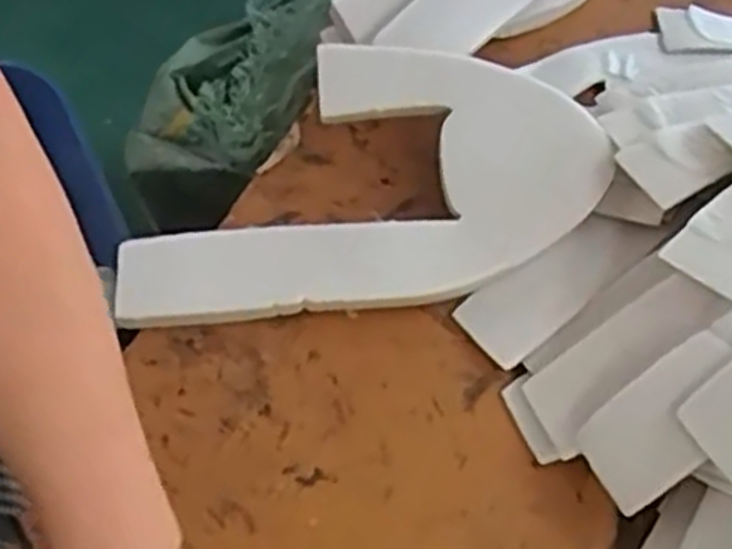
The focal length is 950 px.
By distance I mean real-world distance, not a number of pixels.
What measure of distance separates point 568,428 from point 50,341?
317 mm

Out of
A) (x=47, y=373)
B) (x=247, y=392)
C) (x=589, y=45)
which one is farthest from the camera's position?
(x=589, y=45)

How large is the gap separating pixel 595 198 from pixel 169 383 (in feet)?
0.999

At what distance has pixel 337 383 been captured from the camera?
2.008 ft

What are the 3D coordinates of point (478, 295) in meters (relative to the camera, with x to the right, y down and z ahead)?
(0.075, 0.014, 0.640)

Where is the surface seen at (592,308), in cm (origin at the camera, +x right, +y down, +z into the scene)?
(14.2, 2.1, 60.1)

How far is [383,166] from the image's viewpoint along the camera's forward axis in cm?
68.4

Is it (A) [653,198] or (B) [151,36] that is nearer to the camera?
(A) [653,198]

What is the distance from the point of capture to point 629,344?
0.576m

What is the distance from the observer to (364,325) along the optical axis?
0.633m

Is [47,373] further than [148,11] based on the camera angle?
No

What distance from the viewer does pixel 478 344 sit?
62.4 centimetres

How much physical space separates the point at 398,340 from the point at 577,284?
0.400ft

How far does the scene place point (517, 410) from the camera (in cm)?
60.4

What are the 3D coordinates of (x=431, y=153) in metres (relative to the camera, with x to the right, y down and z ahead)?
(0.047, -0.087, 0.676)

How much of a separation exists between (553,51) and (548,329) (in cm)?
26.0

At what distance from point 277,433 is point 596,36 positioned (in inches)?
16.13

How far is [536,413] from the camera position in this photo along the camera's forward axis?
597 millimetres

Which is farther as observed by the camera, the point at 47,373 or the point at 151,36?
the point at 151,36

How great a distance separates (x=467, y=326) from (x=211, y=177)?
25.7 cm

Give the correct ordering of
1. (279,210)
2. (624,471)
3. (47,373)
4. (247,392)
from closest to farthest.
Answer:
(47,373) → (624,471) → (247,392) → (279,210)

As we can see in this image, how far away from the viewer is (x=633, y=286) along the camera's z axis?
23.29 inches

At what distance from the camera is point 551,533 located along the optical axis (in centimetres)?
57.5
